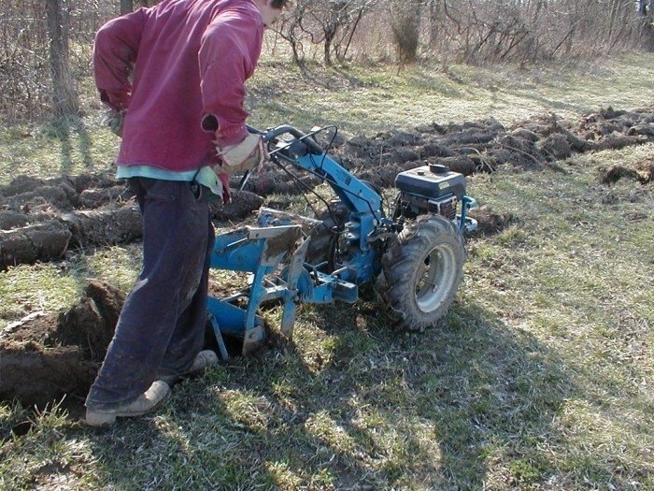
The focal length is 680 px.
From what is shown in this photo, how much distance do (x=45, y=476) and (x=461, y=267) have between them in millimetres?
2764

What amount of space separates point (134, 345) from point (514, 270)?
133 inches

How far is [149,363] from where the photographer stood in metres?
2.93

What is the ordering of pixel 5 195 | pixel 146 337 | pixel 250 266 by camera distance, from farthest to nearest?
pixel 5 195 > pixel 250 266 > pixel 146 337

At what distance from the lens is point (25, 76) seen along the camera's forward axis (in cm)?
920

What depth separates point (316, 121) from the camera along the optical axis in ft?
34.3

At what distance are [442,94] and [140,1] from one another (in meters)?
6.08

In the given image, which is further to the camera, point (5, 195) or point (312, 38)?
point (312, 38)

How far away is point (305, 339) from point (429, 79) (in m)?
12.2

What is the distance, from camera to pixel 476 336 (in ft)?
14.0

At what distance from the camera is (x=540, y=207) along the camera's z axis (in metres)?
6.87

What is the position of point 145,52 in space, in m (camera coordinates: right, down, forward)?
(-0.80, -0.85, 2.97)

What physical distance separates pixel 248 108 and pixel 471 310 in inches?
281

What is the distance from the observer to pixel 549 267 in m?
5.43

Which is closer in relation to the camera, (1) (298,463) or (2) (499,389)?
(1) (298,463)

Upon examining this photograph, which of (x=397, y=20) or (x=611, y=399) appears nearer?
(x=611, y=399)

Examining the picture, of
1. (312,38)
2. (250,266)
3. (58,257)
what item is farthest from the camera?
(312,38)

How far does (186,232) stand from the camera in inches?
114

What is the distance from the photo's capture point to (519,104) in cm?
1340

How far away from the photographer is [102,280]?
15.1ft

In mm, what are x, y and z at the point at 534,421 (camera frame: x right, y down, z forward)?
(1070, 905, 3480)

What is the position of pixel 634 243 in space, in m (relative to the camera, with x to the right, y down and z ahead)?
(2.73, -0.02, 6.00)

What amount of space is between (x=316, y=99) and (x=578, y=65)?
441 inches
